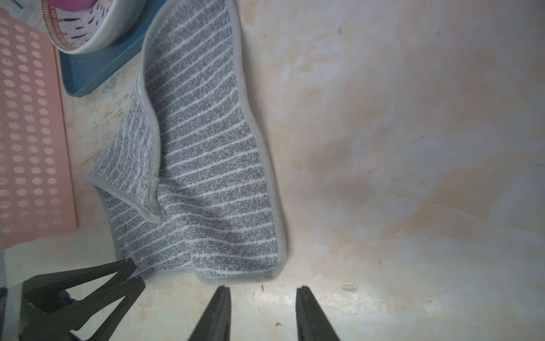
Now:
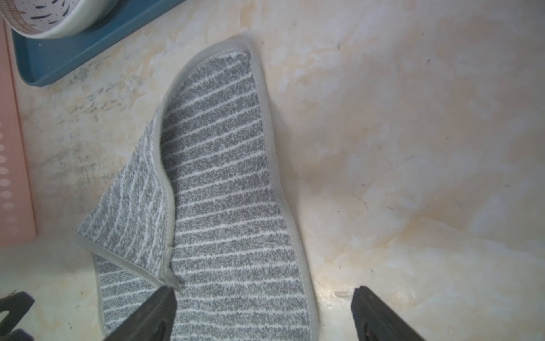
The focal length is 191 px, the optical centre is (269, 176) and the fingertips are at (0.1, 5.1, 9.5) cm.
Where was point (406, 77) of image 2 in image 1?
[412, 54]
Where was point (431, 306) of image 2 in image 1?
[448, 303]
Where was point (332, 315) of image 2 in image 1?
[338, 309]
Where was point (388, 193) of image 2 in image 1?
[395, 178]
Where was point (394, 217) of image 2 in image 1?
[403, 204]
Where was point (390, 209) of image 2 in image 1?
[398, 196]
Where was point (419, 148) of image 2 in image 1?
[428, 129]
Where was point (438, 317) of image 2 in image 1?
[456, 316]
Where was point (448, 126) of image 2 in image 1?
[461, 103]
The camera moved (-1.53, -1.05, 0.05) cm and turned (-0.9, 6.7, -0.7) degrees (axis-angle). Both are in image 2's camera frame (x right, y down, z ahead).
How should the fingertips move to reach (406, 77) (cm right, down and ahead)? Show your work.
Same point in image 1: (412, 54)
Lens distortion: small
Without the rotation = (412, 54) rotated by (0.9, -6.7, 0.7) degrees = (382, 61)
Disparity in x = 382 - 406 = -24 px
Pixels from centre = 382 - 269 = 113 px
Depth = (focal length * move right - pixels from centre * move ahead) / disparity = (191 * (-1.53) - 113 * 0.05) / (-24) = (-292.23 - 5.65) / (-24) = -297.88 / (-24) = 12.4 cm
Right of the camera ≈ 8.9 cm
Down from the camera ≈ -6.0 cm
From the fingertips = (right, down, depth) - fingertips = (8.9, -6.0, 12.4) - (0.1, 5.1, 9.5) = (8.8, -11.1, 2.9) cm
Between the fingers? no
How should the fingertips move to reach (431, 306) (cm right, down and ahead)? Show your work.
Same point in image 1: (448, 303)
Lens distortion: small
Without the rotation = (448, 303) rotated by (0.9, -6.7, 0.7) degrees = (407, 289)
Disparity in x = 407 - 431 = -24 px
Pixels from centre = 407 - 269 = 138 px
Depth = (focal length * move right - pixels from centre * move ahead) / disparity = (191 * (-1.53) - 138 * 0.05) / (-24) = (-292.23 - 6.9) / (-24) = -299.13 / (-24) = 12.5 cm
Right of the camera ≈ 10.7 cm
Down from the camera ≈ 7.9 cm
From the fingertips = (right, down, depth) - fingertips = (10.7, 7.9, 12.5) - (0.1, 5.1, 9.5) = (10.6, 2.8, 3.0) cm
Between the fingers? no
